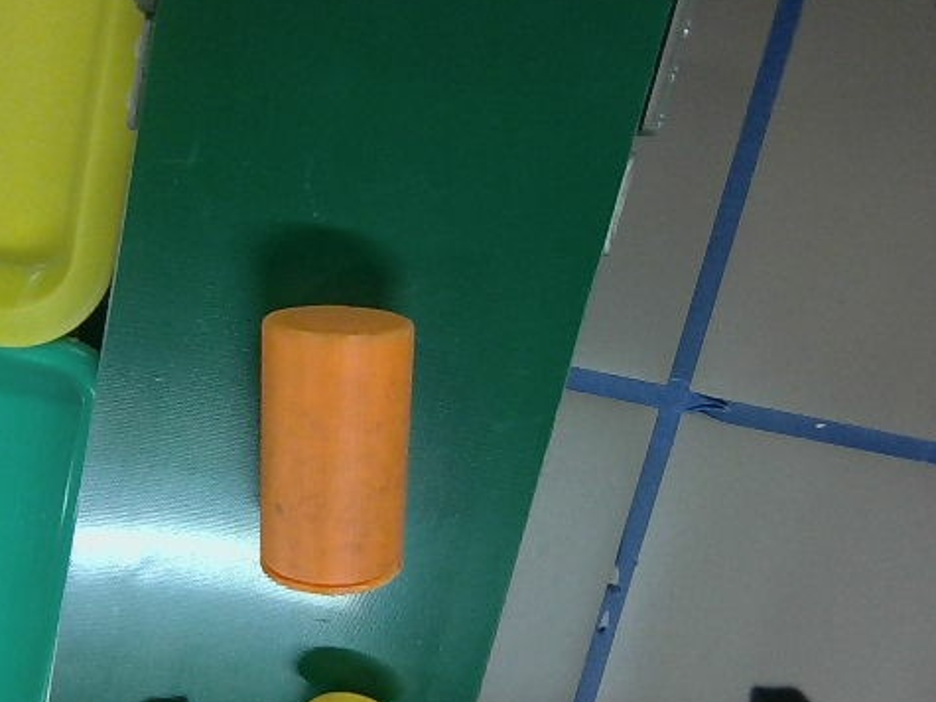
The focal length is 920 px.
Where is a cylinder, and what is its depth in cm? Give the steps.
Position in the image: (337, 363)
Opposite edges: (333, 592), (338, 306)
Size in pixels = sqrt((338 - 333)**2 + (592 - 306)**2) = 286 px
Actual size ~ 8.6 cm
Distance = focal length * actual size / size in pixels = 920 * 8.6 / 286 = 27.7 cm
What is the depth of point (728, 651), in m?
0.428
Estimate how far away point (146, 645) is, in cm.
31.7
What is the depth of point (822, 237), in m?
0.380
